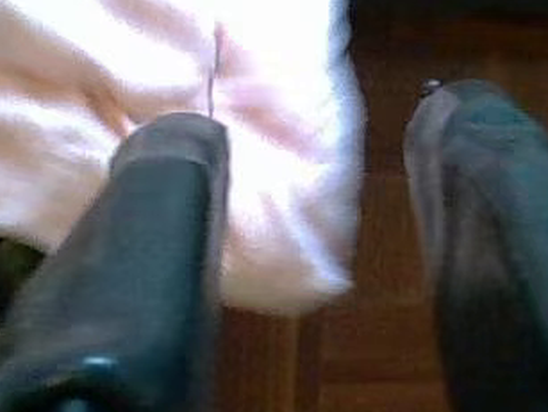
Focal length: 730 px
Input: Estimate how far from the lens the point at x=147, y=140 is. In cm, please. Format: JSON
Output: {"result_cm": 8.1}
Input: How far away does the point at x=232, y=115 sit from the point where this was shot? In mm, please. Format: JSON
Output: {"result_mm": 184}
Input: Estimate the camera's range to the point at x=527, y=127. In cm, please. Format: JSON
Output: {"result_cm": 7.9}
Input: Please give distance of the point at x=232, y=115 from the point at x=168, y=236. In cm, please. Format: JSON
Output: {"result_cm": 12.3}
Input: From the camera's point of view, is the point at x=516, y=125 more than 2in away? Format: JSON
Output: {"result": true}
